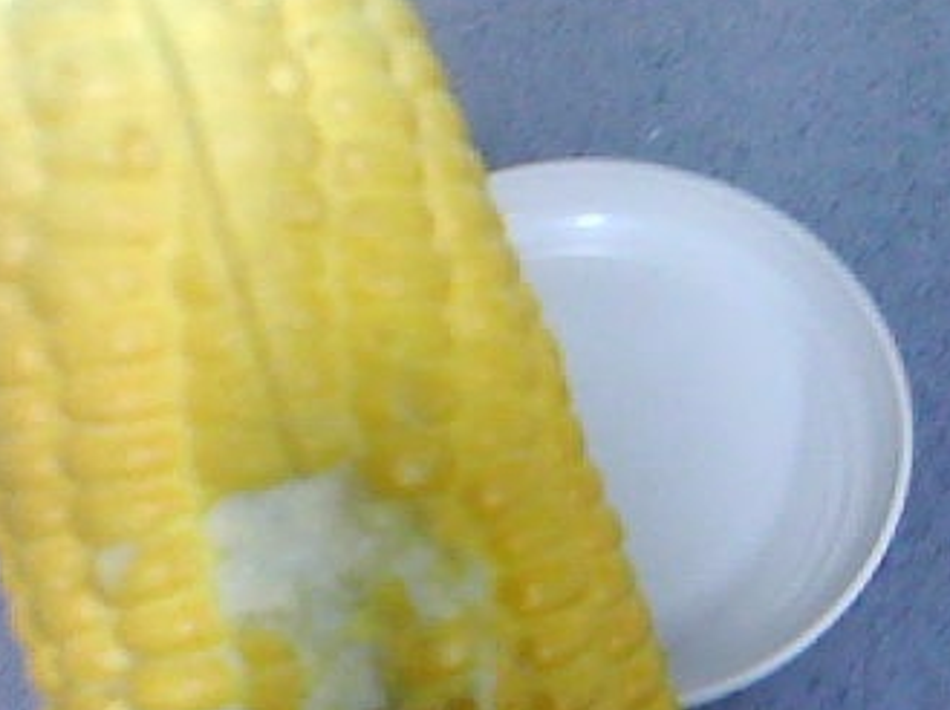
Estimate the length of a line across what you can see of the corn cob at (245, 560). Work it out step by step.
True size ≈ 4.3 cm
Edges: (15, 629), (588, 458)
Apparent size = sqrt((588 - 15)^2 + (629 - 458)^2) = 598 px
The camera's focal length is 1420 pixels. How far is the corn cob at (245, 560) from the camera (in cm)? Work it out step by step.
Distance from the camera = focal length * true size / apparent size = 1420 * 4.3 / 598 = 10.2 cm
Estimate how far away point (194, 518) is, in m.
0.093
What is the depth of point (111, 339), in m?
0.092
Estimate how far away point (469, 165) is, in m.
0.102
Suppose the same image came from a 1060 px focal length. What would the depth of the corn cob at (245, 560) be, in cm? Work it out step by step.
Distance from the camera = focal length * true size / apparent size = 1060 * 4.3 / 598 = 7.6 cm
